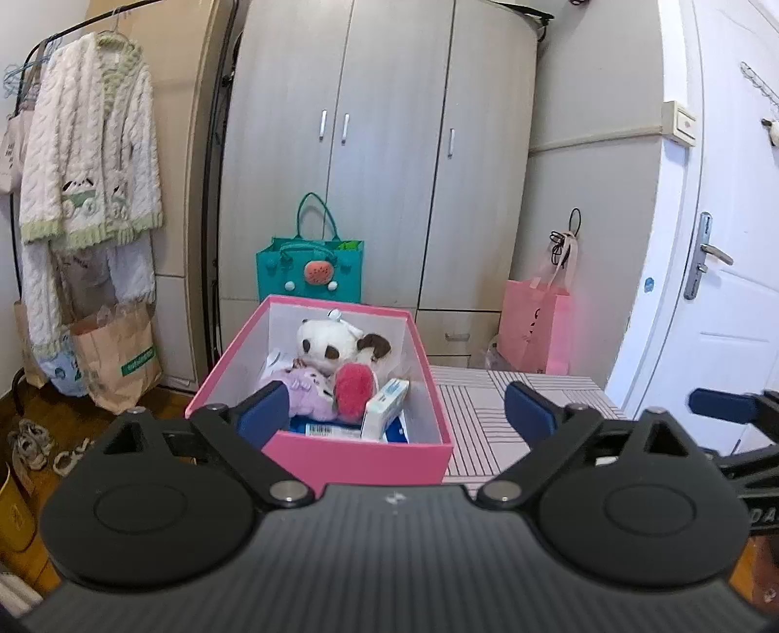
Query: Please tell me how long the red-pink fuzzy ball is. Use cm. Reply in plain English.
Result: The real-world length of the red-pink fuzzy ball comes to approximately 6.7 cm.
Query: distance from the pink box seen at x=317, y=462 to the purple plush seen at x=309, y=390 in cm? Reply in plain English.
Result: The estimated distance from the purple plush seen at x=309, y=390 to the pink box seen at x=317, y=462 is 14.3 cm.
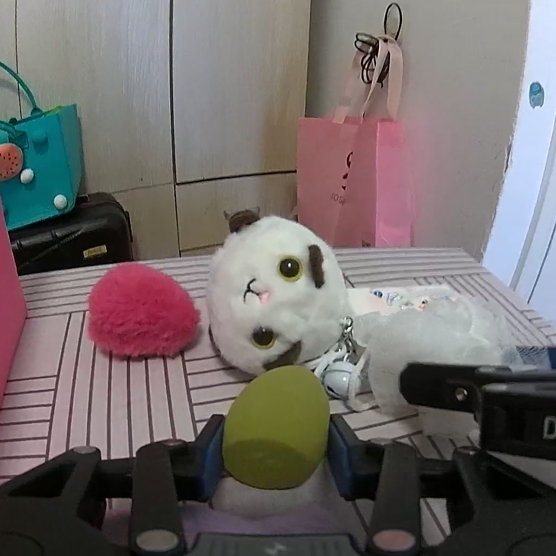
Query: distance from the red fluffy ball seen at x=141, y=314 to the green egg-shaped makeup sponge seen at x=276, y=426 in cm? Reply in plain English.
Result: The estimated distance from the green egg-shaped makeup sponge seen at x=276, y=426 to the red fluffy ball seen at x=141, y=314 is 10.4 cm.
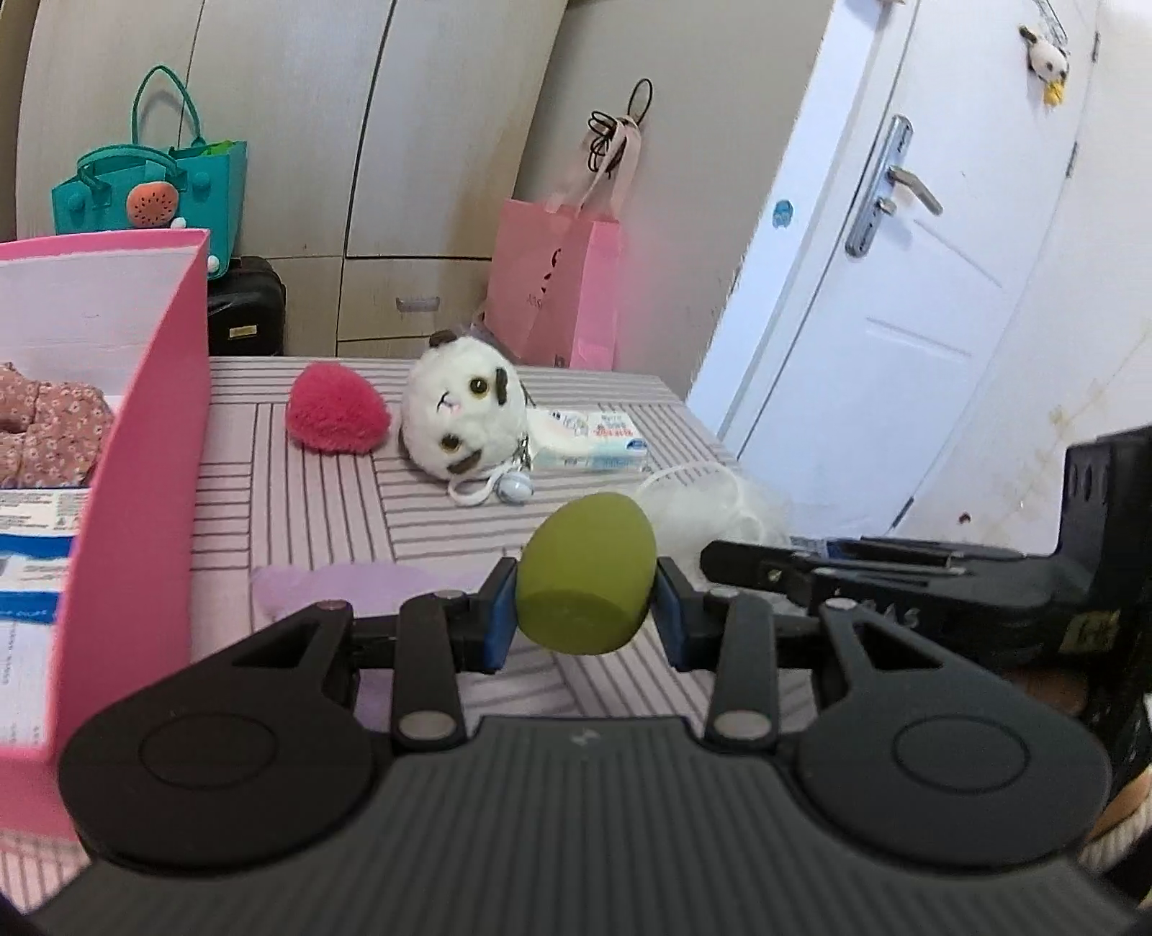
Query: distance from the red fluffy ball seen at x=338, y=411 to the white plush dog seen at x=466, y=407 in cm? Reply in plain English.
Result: The estimated distance from the white plush dog seen at x=466, y=407 to the red fluffy ball seen at x=338, y=411 is 7.6 cm.
